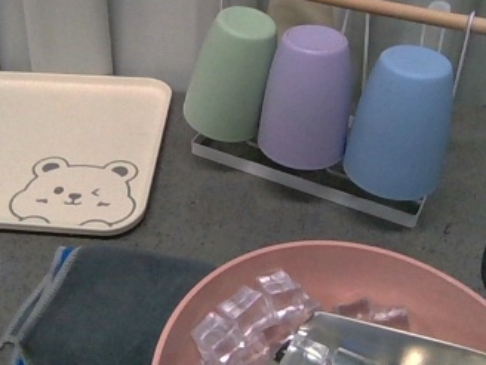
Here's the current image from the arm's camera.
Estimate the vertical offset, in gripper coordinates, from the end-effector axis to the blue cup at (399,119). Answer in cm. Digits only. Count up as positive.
-15.4

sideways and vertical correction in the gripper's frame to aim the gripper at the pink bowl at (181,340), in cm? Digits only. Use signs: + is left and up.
(0.8, -19.7)

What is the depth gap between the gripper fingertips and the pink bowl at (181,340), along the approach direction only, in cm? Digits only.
13.8

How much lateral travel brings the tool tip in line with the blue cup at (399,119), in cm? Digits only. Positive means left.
-15.4

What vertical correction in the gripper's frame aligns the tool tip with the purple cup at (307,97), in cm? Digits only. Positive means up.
-15.7

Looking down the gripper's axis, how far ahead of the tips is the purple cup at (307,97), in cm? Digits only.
33.9

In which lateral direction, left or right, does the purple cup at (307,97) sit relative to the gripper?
right

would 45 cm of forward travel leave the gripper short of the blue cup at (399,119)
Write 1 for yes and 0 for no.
0

